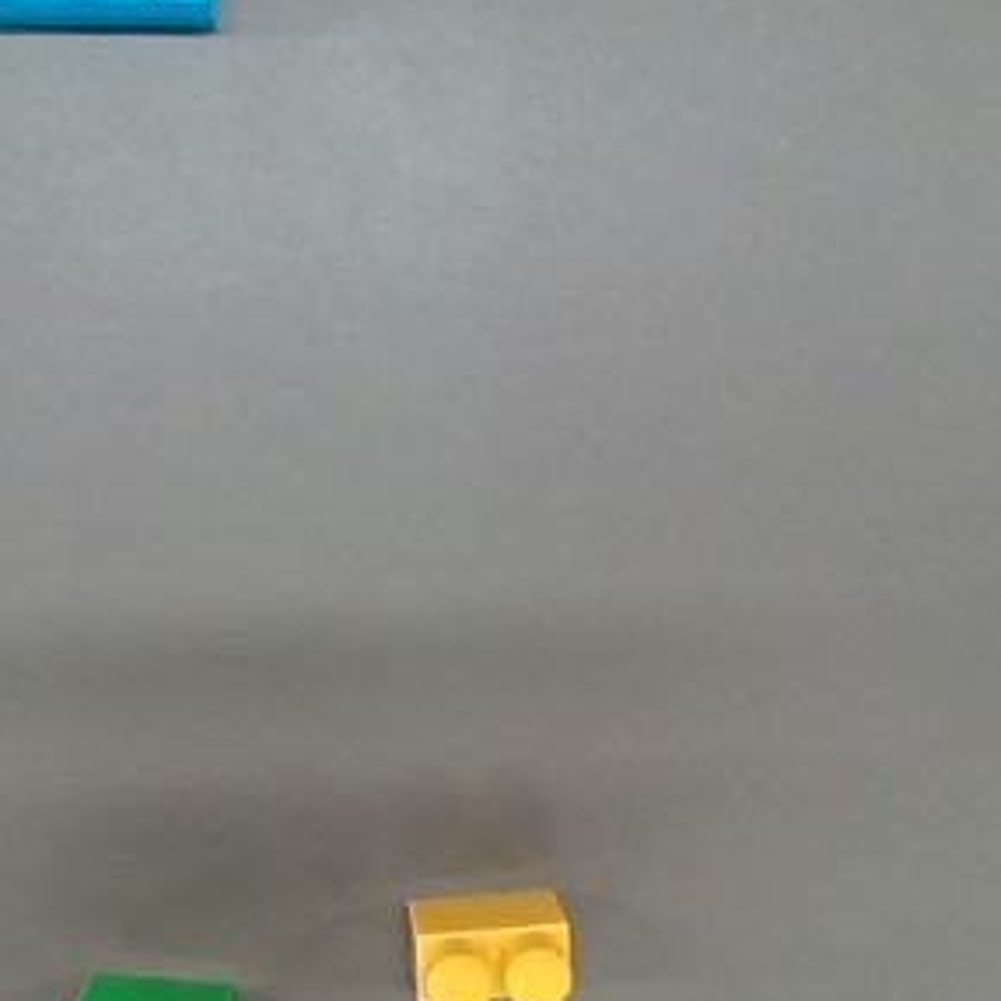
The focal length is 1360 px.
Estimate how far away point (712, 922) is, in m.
0.58
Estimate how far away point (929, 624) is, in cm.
56.6
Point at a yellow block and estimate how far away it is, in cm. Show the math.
Pixel: (488, 953)
Edge pixels: (410, 961), (571, 948)
Apparent span = √((571 − 410)² + (961 − 948)²) = 162 px
Physical span ≈ 6.4 cm
Distance from the camera = focal length × physical span / apparent span = 1360 × 6.4 / 162 = 53.7 cm
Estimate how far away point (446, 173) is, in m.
0.53
